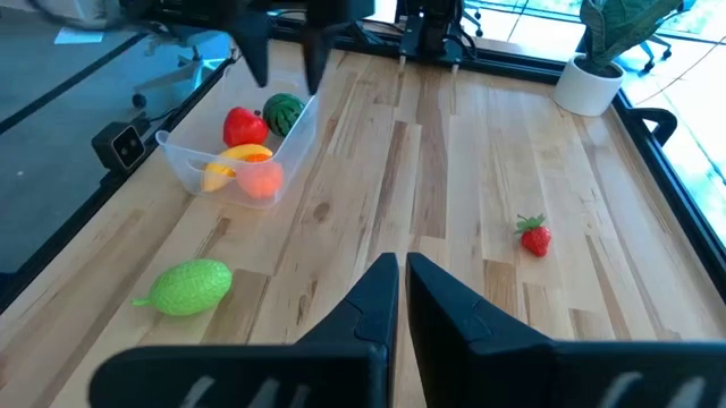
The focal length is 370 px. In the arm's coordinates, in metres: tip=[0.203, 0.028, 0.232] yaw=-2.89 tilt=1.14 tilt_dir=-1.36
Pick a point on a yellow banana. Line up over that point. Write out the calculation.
Yellow banana: at (218, 176)
Where the gripper would land: below the image
Gap right in the image ≈ -0.158 m
Gap up in the image ≈ 0.243 m
Image right, in the arm's axes = (cos(yaw), sin(yaw)) = (cos(-2.89), sin(-2.89)) = (-0.969, -0.249)
Image up, in the arm's axes = (-sin(yaw), cos(yaw)) = (0.249, -0.969)
Move = gap right × image right + gap up × image up = -0.158 × (-0.969, -0.249) + 0.243 × (0.249, -0.969) = (0.214, -0.196) m
Target = tip + move = (0.203, 0.028) + (0.214, -0.196) = (0.417, -0.168) m
Length of the move = √(0.214² + (-0.196)²) = 0.290 m
Lined up already (within 0.02 m)? 0.290 ≥ 0.02, so no
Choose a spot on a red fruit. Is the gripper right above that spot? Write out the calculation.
Red fruit: at (245, 126)
Where the gripper would land: below the image
Gap right in the image ≈ -0.152 m
Gap up in the image ≈ 0.341 m
Image right, in the arm's axes = (cos(yaw), sin(yaw)) = (cos(-2.89), sin(-2.89)) = (-0.969, -0.249)
Image up, in the arm's axes = (-sin(yaw), cos(yaw)) = (0.249, -0.969)
Move = gap right × image right + gap up × image up = -0.152 × (-0.969, -0.249) + 0.341 × (0.249, -0.969) = (0.232, -0.293) m
Target = tip + move = (0.203, 0.028) + (0.232, -0.293) = (0.435, -0.265) m
Length of the move = √(0.232² + (-0.293)²) = 0.374 m
Lined up (within 0.02 m)? 0.374 ≥ 0.02, so no
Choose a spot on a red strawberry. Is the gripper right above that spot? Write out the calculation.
Red strawberry: at (535, 238)
Where the gripper would land: below the image
Gap right in the image ≈ 0.208 m
Gap up in the image ≈ 0.211 m
Image right, in the arm's axes = (cos(yaw), sin(yaw)) = (cos(-2.89), sin(-2.89)) = (-0.969, -0.249)
Image up, in the arm's axes = (-sin(yaw), cos(yaw)) = (0.249, -0.969)
Move = gap right × image right + gap up × image up = 0.208 × (-0.969, -0.249) + 0.211 × (0.249, -0.969) = (-0.149, -0.256) m
Target = tip + move = (0.203, 0.028) + (-0.149, -0.256) = (0.054, -0.228) m
Length of the move = √((-0.149)² + (-0.256)²) = 0.296 m
Lined up (within 0.02 m)? 0.296 ≥ 0.02, so no
